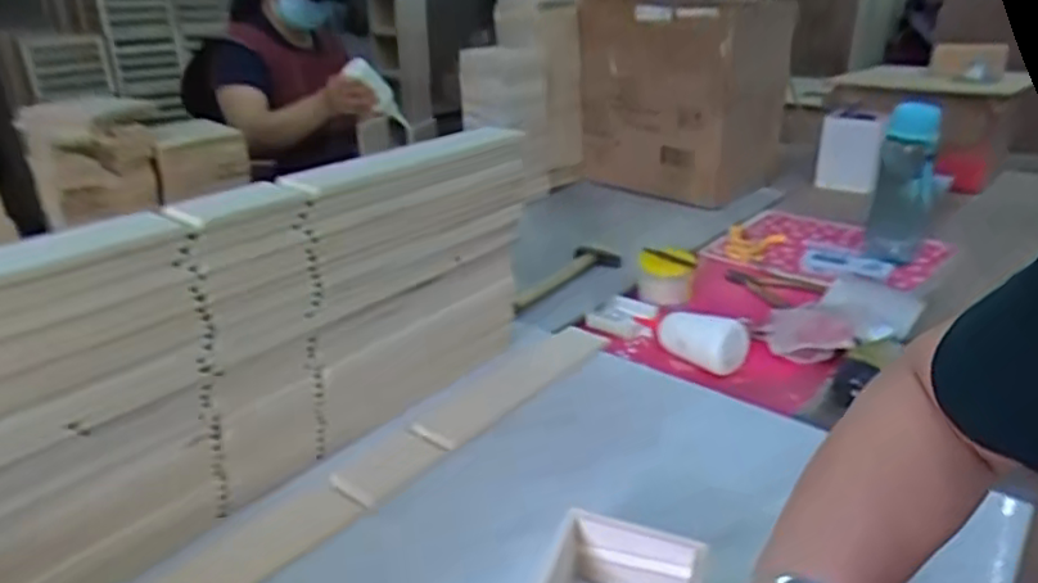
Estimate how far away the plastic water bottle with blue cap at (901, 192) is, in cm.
108.6
